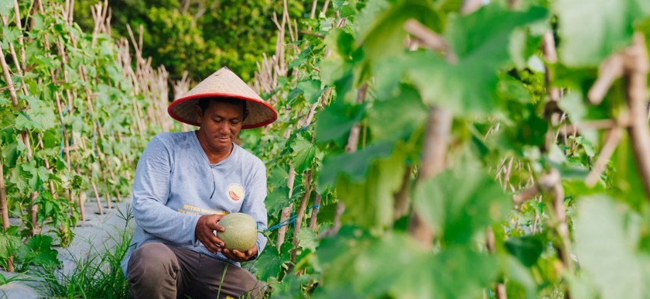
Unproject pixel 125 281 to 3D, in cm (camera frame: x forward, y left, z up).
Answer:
(290, 103, -68)

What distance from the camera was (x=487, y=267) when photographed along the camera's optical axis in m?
0.65

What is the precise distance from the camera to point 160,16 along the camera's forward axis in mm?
17362

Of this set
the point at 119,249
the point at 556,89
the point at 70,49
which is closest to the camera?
the point at 556,89

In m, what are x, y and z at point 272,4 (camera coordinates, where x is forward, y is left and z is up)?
(17.82, 1.65, 4.58)

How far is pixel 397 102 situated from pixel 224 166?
88.8 inches

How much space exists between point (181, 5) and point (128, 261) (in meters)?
19.5

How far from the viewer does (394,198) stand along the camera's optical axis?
2.94ft

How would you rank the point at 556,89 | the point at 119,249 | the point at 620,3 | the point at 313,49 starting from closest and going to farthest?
the point at 620,3, the point at 556,89, the point at 313,49, the point at 119,249

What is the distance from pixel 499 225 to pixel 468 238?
0.63 feet

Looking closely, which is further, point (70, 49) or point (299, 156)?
point (70, 49)

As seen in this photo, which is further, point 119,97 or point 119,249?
point 119,97

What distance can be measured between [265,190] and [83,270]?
100 centimetres

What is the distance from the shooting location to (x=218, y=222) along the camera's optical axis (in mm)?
2610

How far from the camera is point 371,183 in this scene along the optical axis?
811 millimetres

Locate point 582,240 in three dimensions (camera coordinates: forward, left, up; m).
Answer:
(0.67, -0.30, -0.11)

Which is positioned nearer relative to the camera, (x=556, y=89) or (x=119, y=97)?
(x=556, y=89)

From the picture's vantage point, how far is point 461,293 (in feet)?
2.08

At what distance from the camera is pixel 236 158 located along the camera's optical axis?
2994 mm

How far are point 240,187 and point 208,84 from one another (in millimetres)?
559

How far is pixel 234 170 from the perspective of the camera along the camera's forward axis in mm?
2968

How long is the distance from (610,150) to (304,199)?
1.59 m

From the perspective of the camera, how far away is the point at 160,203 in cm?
268
